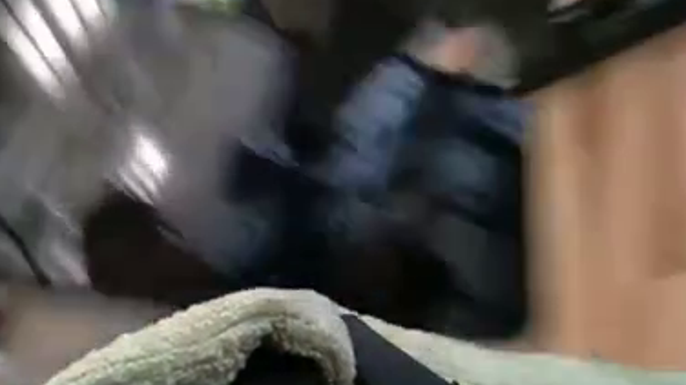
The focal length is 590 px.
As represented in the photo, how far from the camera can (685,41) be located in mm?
449

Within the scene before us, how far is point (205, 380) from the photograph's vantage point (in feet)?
0.22

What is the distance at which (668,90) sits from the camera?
0.43m

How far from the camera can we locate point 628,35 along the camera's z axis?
0.48 m

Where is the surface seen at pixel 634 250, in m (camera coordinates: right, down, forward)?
(0.168, 0.035, 0.362)

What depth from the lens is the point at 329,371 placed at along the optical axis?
7.9cm

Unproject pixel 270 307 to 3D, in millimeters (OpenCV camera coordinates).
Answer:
(-10, 15, 76)

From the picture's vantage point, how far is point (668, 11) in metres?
0.47

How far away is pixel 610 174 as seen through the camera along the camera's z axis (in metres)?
0.41

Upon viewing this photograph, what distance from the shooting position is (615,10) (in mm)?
484

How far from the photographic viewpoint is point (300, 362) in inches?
3.16

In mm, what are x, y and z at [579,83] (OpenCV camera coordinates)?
(185, -85, 500)
